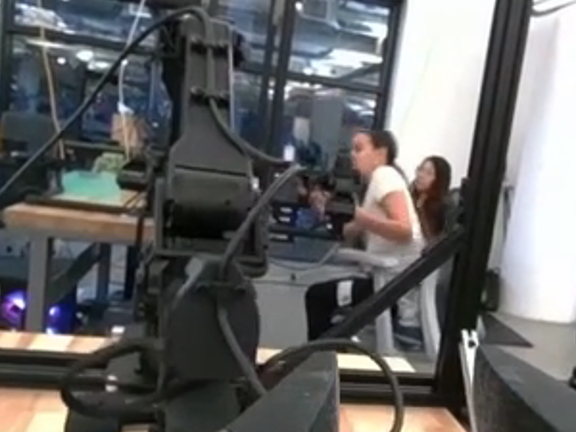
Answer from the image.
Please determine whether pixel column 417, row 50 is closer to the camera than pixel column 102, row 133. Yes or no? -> No.
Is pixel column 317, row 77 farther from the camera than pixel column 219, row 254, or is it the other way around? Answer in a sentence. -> Between pixel column 219, row 254 and pixel column 317, row 77, the one that lies farther from the camera is pixel column 317, row 77.
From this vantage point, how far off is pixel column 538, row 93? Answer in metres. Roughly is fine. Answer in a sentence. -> Along the camera's viewing axis, pixel column 538, row 93 is 4.4 metres out.
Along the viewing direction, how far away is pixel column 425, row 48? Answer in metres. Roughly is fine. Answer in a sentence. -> Measured from the camera, pixel column 425, row 48 is 4.6 metres away.
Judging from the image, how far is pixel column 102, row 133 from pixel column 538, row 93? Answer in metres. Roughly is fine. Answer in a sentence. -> Pixel column 538, row 93 lies at a distance from pixel column 102, row 133 of about 3.0 metres.
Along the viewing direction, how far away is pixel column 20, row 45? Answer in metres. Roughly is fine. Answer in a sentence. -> In camera coordinates, pixel column 20, row 45 has a depth of 4.2 metres.
